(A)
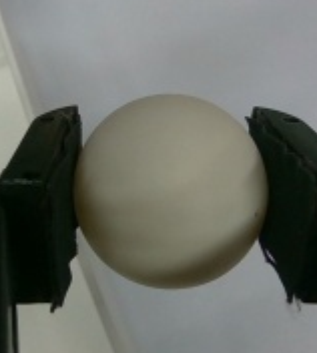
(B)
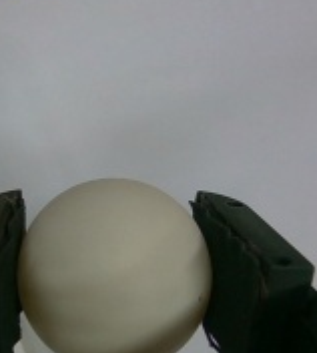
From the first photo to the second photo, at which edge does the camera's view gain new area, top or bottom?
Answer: Top
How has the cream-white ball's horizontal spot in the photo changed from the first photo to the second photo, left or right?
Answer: Left
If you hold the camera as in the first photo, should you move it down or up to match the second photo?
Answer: Up
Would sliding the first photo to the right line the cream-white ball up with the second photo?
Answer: No
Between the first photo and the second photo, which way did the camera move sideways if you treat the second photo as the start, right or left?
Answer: Left
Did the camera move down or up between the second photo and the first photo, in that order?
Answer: Down
